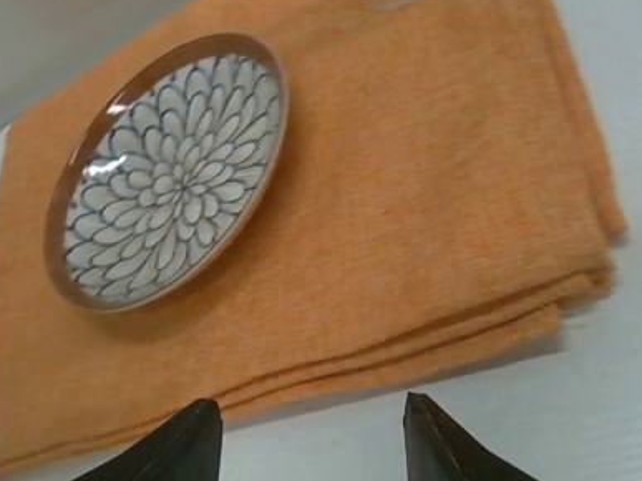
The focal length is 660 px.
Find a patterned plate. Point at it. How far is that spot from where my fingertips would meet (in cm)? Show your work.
Where the fingertips would meet: at (312, 411), depth ≈ 14.9 cm
Patterned plate: at (171, 170), depth ≈ 45.4 cm
Forward = object depth - fingertip depth = 45.4 - 14.9 = 30.5 cm
Right of the fingertips ≈ -10.8 cm
Down from the fingertips ≈ -12.8 cm
Total distance = √(forward² + right² + down²) = √(30.5² + (-10.8)² + (-12.8)²) = 34.8 cm
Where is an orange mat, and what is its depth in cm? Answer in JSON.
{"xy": [465, 174], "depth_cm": 30.9}
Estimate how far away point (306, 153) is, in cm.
39.3
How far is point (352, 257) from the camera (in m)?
0.332
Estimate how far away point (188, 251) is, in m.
0.408
